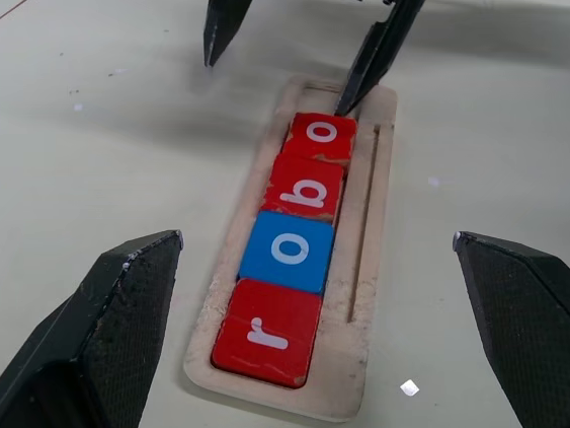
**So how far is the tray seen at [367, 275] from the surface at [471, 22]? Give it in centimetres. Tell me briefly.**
As the crow flies, the tray seen at [367, 275] to the surface at [471, 22] is 21.4 cm.

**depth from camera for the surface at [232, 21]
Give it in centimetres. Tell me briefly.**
The surface at [232, 21] sits 21.6 cm from the camera.

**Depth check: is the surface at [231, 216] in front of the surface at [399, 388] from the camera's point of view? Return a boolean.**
False

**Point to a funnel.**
I can't spot any funnel.

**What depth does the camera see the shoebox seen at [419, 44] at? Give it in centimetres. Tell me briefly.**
I can't tell, because I don't see any shoebox.

